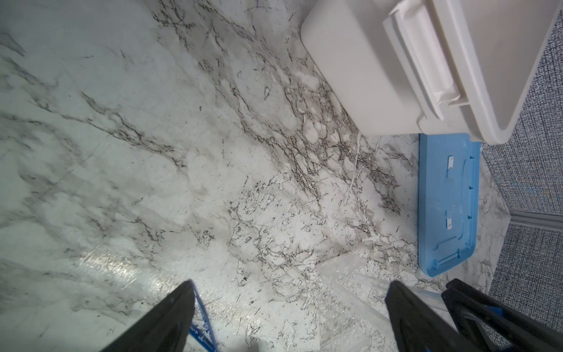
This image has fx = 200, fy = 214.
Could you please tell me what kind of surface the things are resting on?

A marble-patterned surface

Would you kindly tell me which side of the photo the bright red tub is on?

The tub is on the right side, but it is white rather than bright red.

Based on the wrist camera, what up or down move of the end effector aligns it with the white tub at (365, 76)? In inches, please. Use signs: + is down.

-3.4

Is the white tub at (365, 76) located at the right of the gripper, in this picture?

Yep.

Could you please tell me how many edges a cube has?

Twelve edges

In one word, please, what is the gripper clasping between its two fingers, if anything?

Nothing

